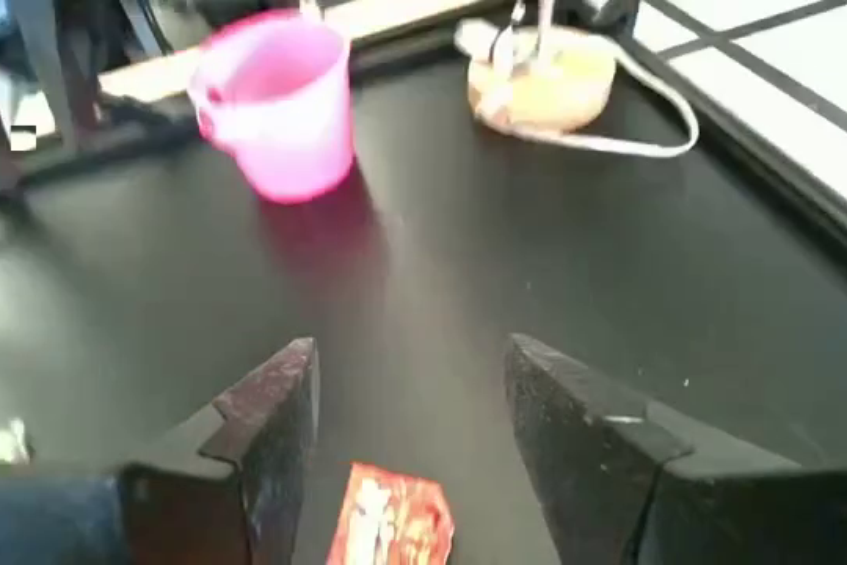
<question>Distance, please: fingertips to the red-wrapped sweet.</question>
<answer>Approx. 22.3cm</answer>
